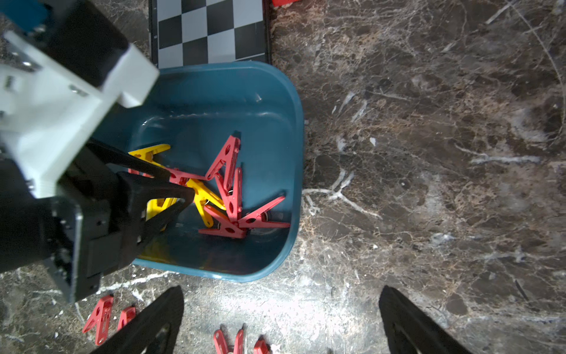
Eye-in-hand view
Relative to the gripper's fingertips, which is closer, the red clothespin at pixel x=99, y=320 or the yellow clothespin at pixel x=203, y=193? the yellow clothespin
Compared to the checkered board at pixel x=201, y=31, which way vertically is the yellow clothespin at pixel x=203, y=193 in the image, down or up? down
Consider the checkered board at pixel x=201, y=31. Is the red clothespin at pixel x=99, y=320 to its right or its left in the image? left
